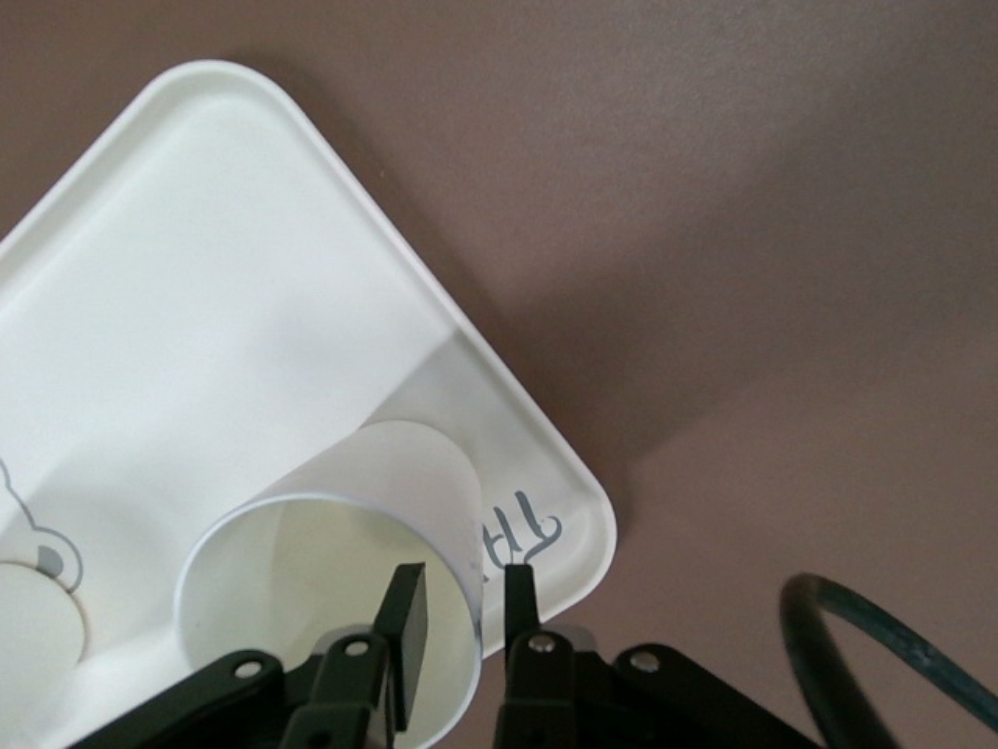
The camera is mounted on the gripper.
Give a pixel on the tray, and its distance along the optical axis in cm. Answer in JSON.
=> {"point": [205, 312], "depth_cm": 21.1}
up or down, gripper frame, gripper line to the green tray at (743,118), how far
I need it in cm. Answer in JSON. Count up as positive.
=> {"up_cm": null}
